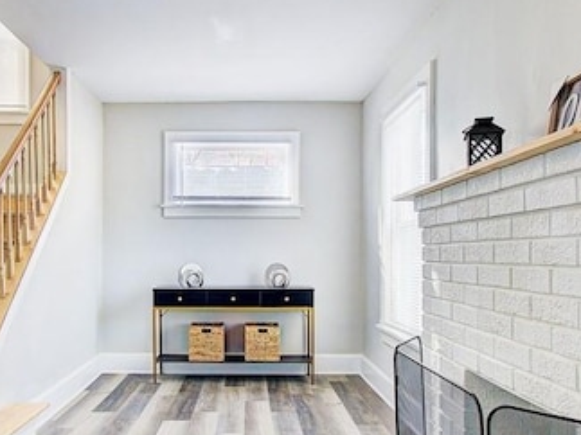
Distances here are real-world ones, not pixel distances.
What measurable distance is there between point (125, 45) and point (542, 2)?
2.57 meters

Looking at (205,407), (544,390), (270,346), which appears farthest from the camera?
(270,346)

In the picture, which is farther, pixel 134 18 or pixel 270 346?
pixel 270 346

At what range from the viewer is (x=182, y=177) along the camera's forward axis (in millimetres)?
5264

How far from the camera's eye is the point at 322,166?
5.41 m

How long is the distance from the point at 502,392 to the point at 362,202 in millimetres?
3802

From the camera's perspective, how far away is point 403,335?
4.03m

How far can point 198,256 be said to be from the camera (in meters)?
5.25

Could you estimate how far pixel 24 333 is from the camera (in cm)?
332

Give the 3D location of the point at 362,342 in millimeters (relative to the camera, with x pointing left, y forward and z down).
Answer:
(-636, 5310, 1151)

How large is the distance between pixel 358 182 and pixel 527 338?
3.98 meters

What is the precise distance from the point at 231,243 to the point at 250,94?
53.4 inches

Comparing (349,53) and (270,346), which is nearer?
(349,53)

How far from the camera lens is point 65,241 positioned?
4119 millimetres

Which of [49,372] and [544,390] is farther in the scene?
[49,372]

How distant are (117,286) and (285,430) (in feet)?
7.86

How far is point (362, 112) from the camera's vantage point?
5.40 metres

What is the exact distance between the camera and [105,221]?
5.20 meters

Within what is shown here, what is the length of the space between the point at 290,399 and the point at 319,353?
1.05m

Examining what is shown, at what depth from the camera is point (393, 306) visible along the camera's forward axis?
4435mm

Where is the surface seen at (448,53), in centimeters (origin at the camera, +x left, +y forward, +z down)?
(-81, 315, -86)

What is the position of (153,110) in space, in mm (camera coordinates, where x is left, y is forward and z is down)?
(1293, 5288, -997)

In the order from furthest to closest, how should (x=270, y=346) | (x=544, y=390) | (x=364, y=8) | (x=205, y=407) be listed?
(x=270, y=346), (x=205, y=407), (x=364, y=8), (x=544, y=390)
